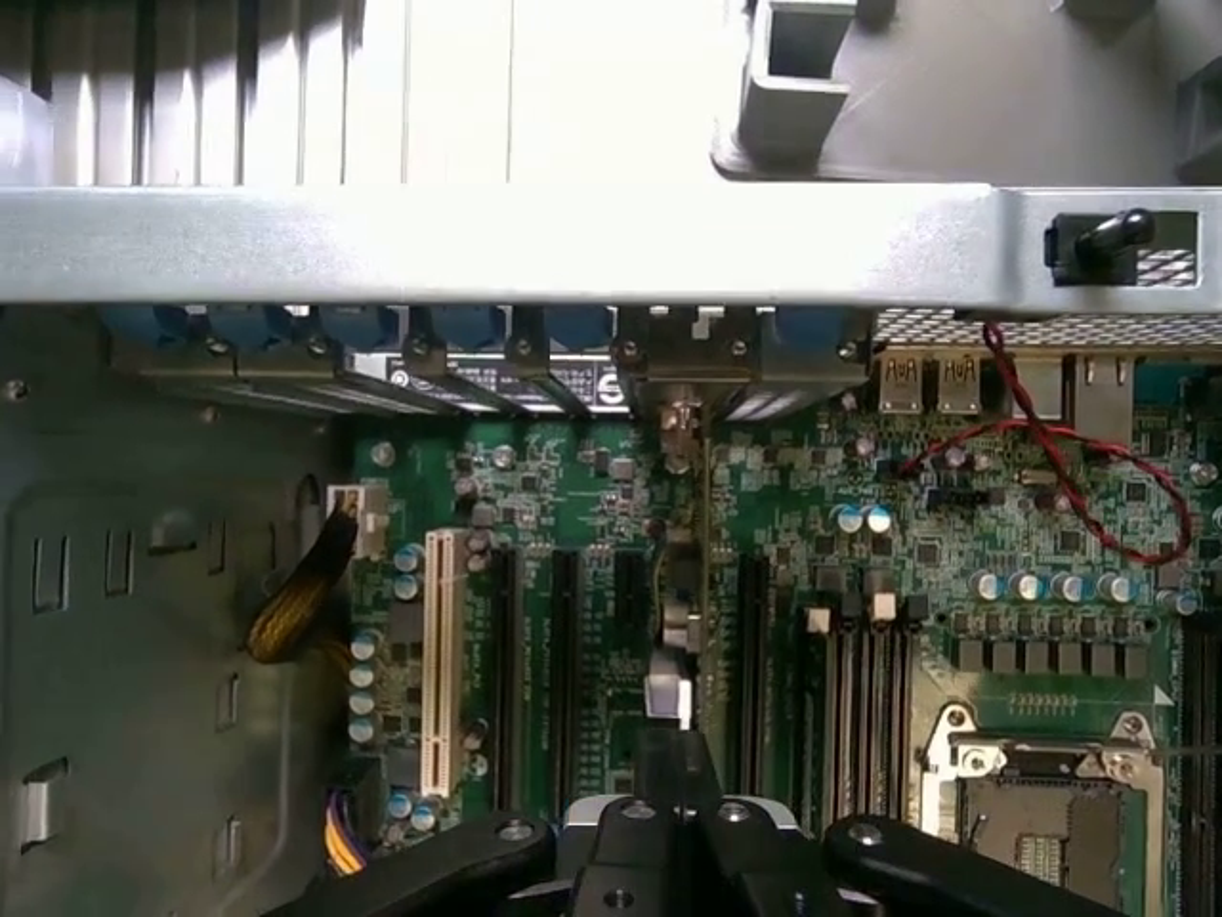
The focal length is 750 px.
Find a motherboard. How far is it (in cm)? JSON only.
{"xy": [919, 648], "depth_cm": 24.7}
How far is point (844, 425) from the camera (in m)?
0.249
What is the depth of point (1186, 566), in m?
0.241
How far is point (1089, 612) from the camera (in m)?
0.243
